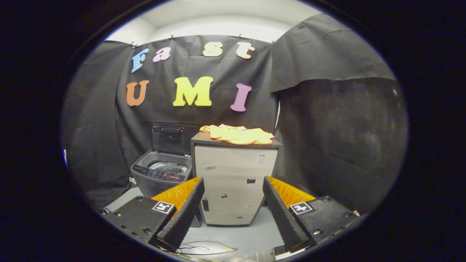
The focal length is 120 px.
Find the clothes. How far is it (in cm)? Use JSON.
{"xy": [239, 134], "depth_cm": 51.8}
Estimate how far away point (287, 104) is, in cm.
90.1
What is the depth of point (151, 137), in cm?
70.1
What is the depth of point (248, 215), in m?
0.579
